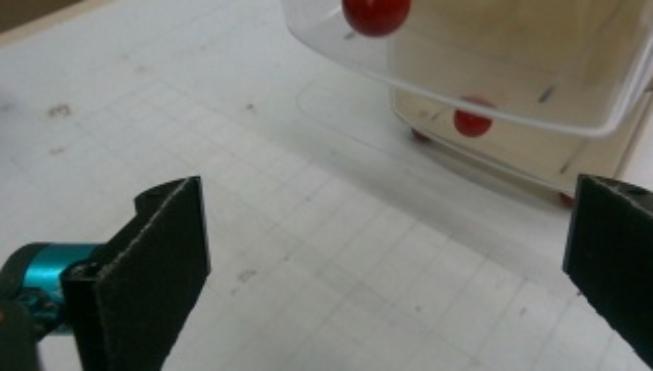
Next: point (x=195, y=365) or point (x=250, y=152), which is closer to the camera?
point (x=195, y=365)

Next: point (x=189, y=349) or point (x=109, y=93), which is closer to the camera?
point (x=189, y=349)

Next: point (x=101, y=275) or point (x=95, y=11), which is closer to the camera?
point (x=101, y=275)

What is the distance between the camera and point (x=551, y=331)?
18.0 centimeters

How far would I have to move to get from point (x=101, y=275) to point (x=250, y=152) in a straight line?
22.4 centimeters

